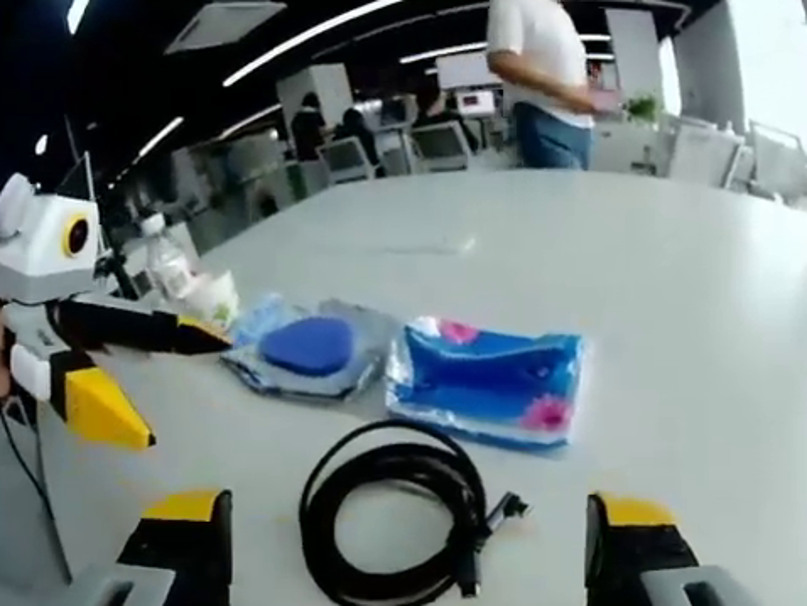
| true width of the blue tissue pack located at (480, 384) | 0.13 m |
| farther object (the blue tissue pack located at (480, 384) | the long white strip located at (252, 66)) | The long white strip |
